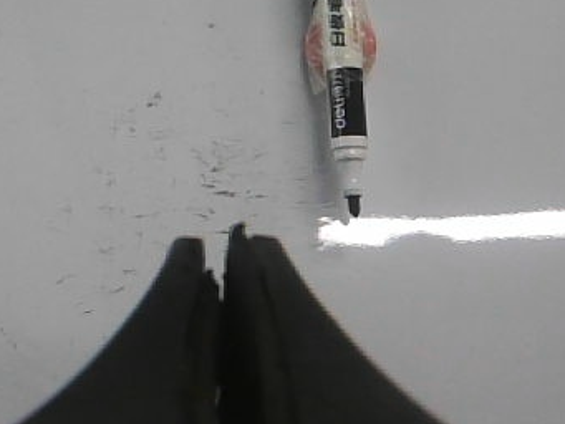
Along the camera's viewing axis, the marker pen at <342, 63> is 32.0 cm out.
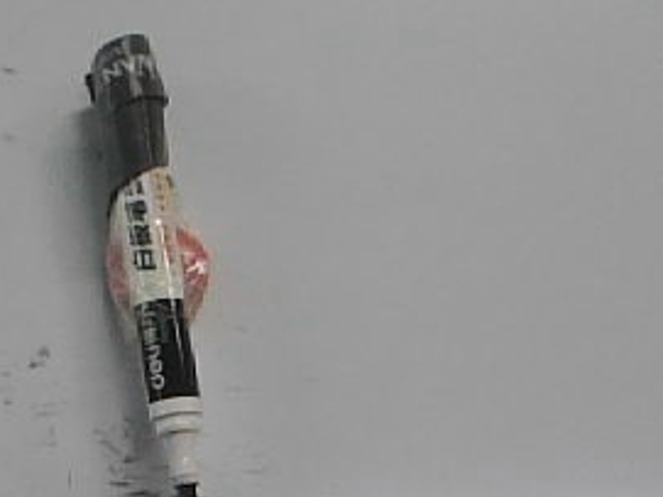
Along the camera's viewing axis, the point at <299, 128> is 37.0 cm out.
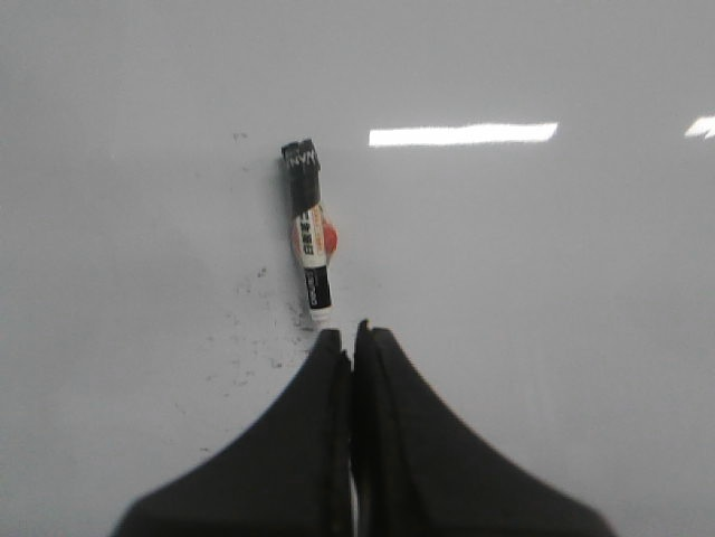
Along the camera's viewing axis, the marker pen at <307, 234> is 33.8 cm out.
